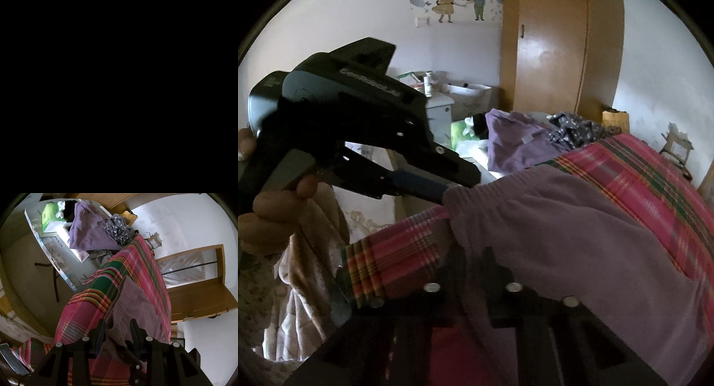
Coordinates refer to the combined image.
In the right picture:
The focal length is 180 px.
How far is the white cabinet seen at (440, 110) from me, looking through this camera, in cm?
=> 89.3
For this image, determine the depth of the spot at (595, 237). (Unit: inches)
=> 5.2
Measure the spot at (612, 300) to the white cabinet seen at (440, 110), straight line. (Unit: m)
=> 1.031
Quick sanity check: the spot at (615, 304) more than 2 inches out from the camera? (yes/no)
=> Yes.
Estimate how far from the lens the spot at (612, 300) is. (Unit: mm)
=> 98
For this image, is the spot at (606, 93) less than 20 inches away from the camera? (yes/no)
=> No.
